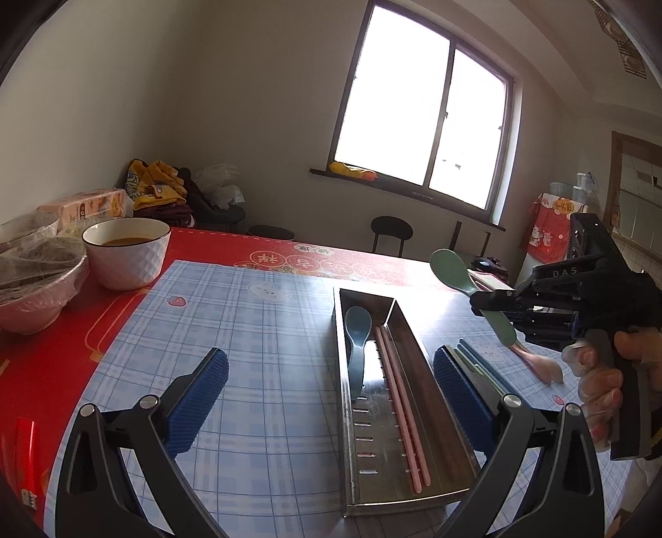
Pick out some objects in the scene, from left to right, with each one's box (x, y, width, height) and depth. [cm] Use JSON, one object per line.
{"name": "white bowl", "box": [82, 218, 88, 73], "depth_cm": 25.0}
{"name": "black stool", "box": [247, 225, 48, 16], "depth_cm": 119.5}
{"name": "metal tray", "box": [334, 285, 146, 231], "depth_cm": 13.9}
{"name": "blue spoon", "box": [344, 306, 28, 95], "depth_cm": 30.7}
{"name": "black stool", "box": [371, 216, 42, 42], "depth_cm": 136.8}
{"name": "pink chopstick", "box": [375, 327, 47, 166], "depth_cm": 16.2}
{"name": "pink chopstick", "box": [379, 326, 52, 160], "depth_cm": 19.1}

